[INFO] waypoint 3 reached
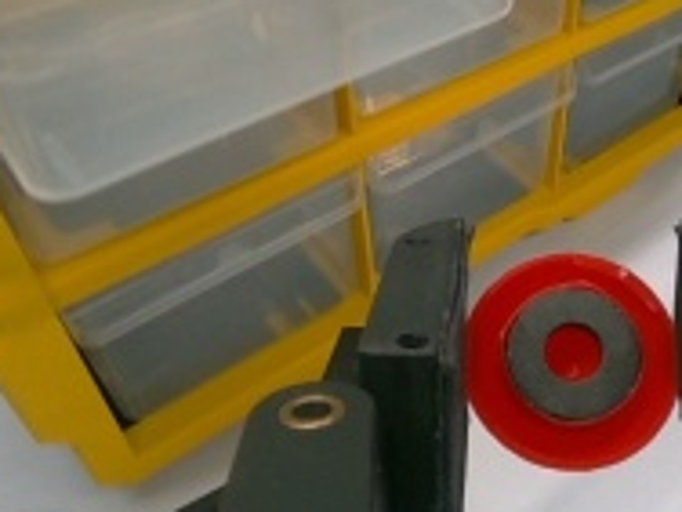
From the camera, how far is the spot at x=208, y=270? ~29.8cm
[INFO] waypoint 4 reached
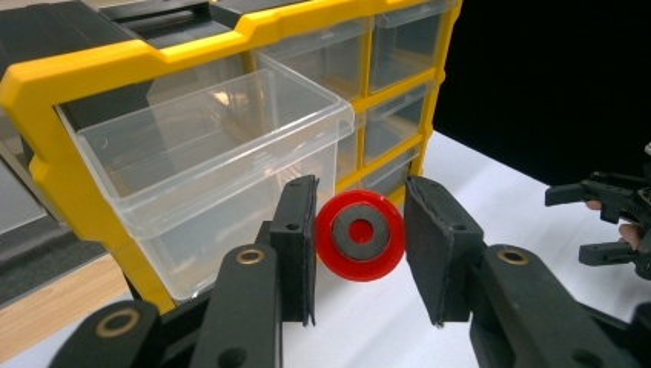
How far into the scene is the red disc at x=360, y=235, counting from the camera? ~9.2cm
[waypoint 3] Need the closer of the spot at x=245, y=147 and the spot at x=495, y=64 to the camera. The spot at x=245, y=147
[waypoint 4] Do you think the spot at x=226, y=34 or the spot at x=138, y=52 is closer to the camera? The spot at x=138, y=52
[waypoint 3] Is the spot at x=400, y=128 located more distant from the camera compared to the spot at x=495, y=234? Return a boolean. False
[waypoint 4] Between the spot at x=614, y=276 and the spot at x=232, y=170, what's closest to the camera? The spot at x=232, y=170
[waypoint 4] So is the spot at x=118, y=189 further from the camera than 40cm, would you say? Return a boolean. False
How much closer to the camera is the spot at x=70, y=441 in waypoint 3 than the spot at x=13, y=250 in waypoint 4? 95.2cm
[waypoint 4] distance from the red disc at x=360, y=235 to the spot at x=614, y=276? ~50.5cm
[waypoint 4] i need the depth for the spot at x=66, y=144 ~17.3cm
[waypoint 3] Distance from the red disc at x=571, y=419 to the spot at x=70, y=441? ~25.3cm
